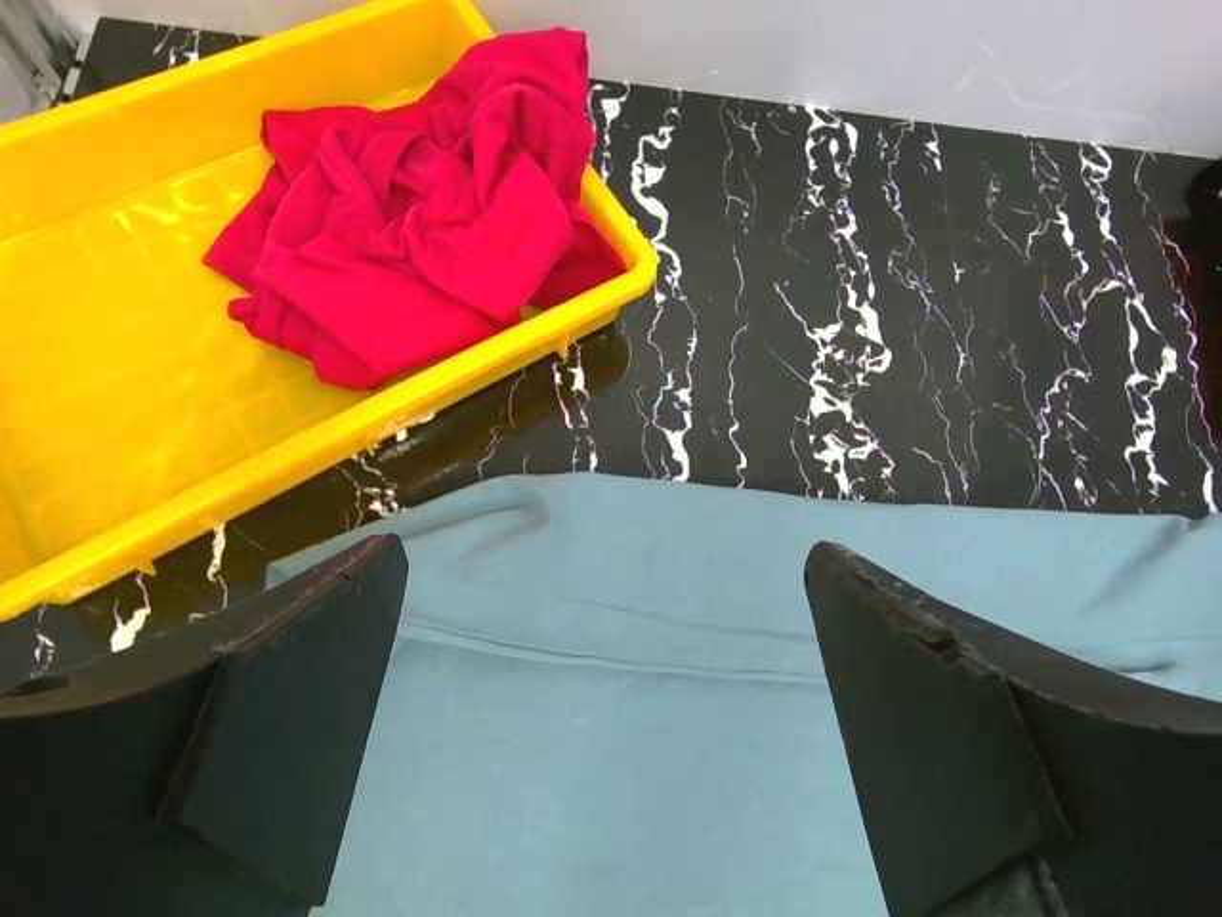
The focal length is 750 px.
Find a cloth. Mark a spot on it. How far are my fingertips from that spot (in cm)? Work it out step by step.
Where the fingertips would meet: at (604, 562), depth ≈ 14.9 cm
Cloth: at (401, 234), depth ≈ 37.3 cm
Forward = object depth − fingertip depth = 37.3 − 14.9 = 22.4 cm
Right of the fingertips ≈ -10.5 cm
Down from the fingertips ≈ -13.6 cm
Distance = √(forward² + right² + down²) = √(22.4² + (-10.5)² + (-13.6)²) = 28.2 cm
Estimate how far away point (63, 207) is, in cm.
42.9
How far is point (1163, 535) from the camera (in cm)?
46.3
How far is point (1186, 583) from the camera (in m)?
0.452
